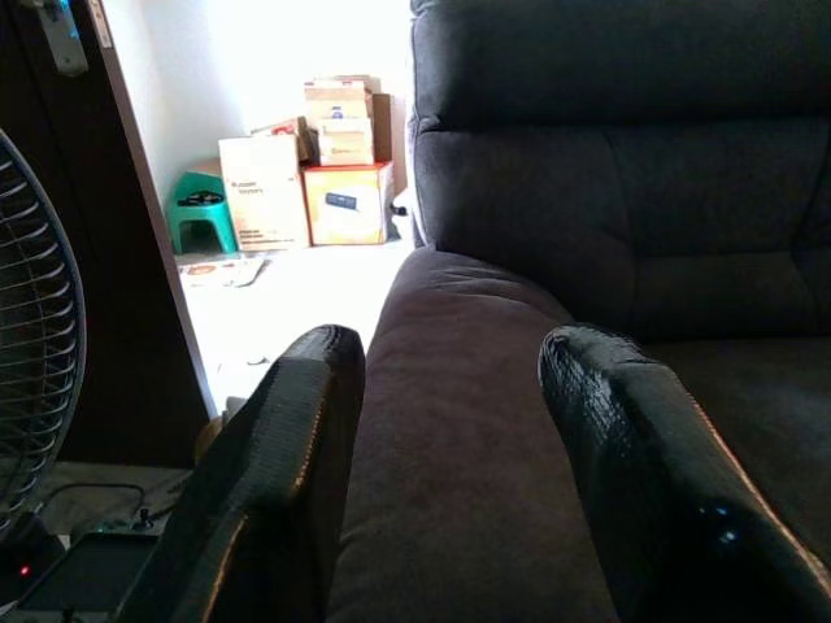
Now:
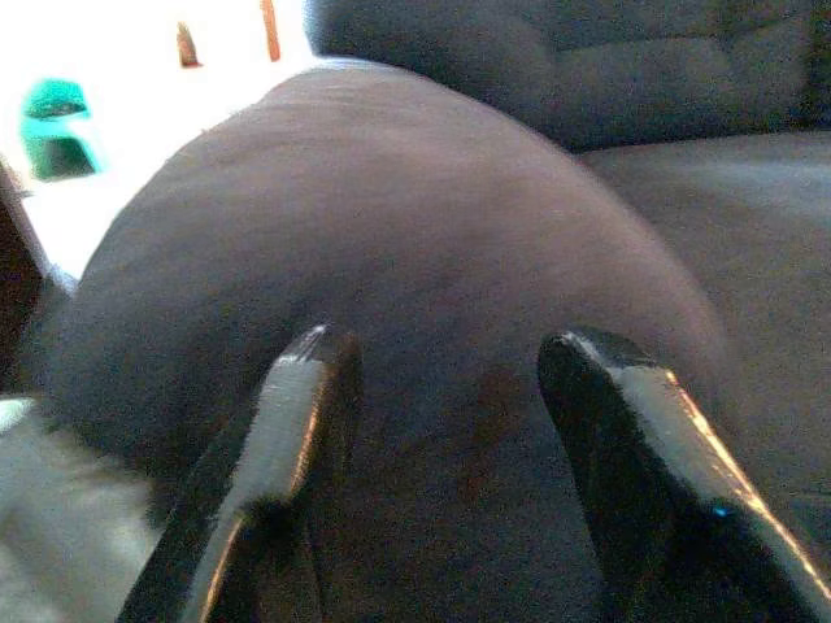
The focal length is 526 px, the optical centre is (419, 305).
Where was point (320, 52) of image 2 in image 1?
[438, 249]
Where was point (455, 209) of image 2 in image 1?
[543, 574]
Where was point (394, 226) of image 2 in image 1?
[507, 588]
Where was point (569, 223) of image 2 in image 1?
hidden
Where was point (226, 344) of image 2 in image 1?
out of view
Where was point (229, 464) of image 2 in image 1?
on the gripper
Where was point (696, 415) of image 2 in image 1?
on the gripper
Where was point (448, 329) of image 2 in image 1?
out of view
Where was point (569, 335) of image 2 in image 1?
on the gripper
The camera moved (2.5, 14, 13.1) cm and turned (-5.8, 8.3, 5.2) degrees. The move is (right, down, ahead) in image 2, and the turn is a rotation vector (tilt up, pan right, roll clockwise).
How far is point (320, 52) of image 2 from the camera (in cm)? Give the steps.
Same point in image 1: (438, 249)
Lens distortion: small
Without the rotation = (438, 249) rotated by (5.8, -8.3, -5.2) degrees = (354, 196)
Disparity in y = 196 - 52 = 144 px
Pixels from centre = 196 - 305 = -109 px
Depth = (focal length * move down - pixels from centre * move ahead) / disparity = (526 * 14 - (-109) * 13.1) / 144 = (7364 - (-1427.9)) / 144 = 8791.9 / 144 = 61.1 cm
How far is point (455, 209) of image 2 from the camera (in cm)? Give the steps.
Same point in image 1: (543, 574)
Lens distortion: small
Without the rotation = (543, 574) rotated by (5.8, -8.3, -5.2) degrees = (481, 496)
Disparity in y = 496 - 209 = 287 px
Pixels from centre = 496 - 305 = 191 px
Depth = (focal length * move down - pixels from centre * move ahead) / disparity = (526 * 14 - 191 * 13.1) / 287 = (7364 - 2502.1) / 287 = 4861.9 / 287 = 16.9 cm
